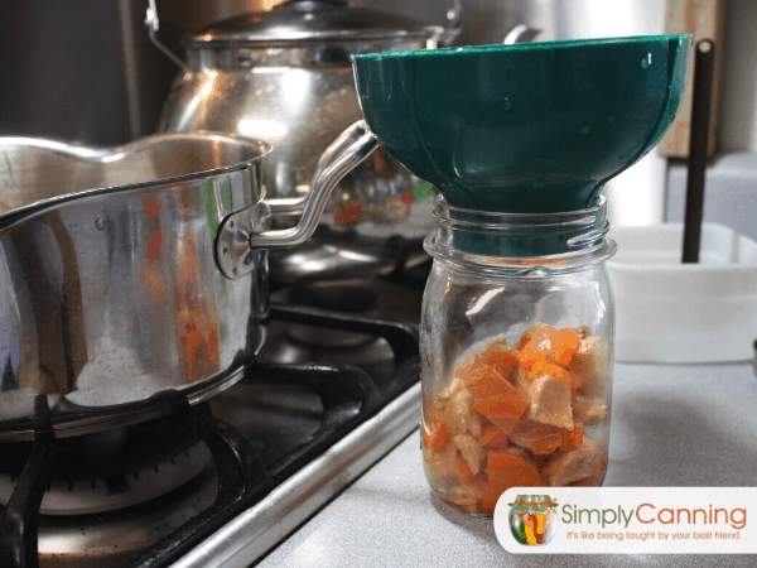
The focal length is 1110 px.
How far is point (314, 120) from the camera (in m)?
0.671
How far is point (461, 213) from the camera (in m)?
0.484
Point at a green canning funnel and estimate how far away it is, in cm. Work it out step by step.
Position in the image: (525, 116)
Opposite edges: (369, 124), (679, 104)
Span in pixels = sqrt((679 - 369)**2 + (124 - 104)**2) = 311 px
True span ~ 12.4 cm
Depth = focal length * true span / span in pixels = 1110 * 12.4 / 311 = 44.3 cm
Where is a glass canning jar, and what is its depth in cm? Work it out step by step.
Position in the image: (516, 352)
Opposite edges: (488, 514), (526, 213)
Span in pixels = sqrt((526 - 488)**2 + (514 - 213)**2) = 303 px
True span ~ 13.5 cm
Depth = focal length * true span / span in pixels = 1110 * 13.5 / 303 = 49.5 cm
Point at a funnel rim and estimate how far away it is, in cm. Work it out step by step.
Position in the image: (522, 47)
Opposite edges: (353, 57), (692, 37)
Span in pixels = sqrt((692 - 353)**2 + (57 - 37)**2) = 340 px
True span ~ 13.0 cm
Depth = focal length * true span / span in pixels = 1110 * 13.0 / 340 = 42.4 cm
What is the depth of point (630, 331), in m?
0.661
